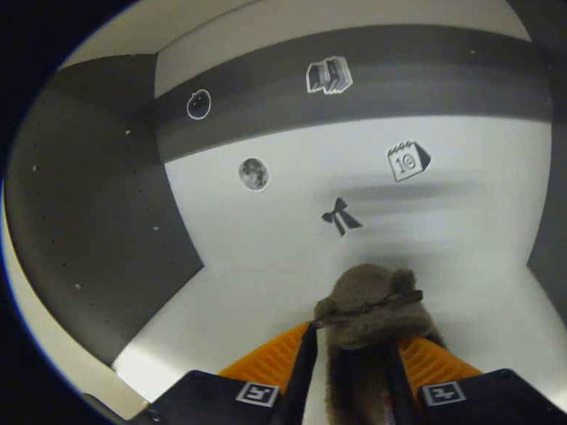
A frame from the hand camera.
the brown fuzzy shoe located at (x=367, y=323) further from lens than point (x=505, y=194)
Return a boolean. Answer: false
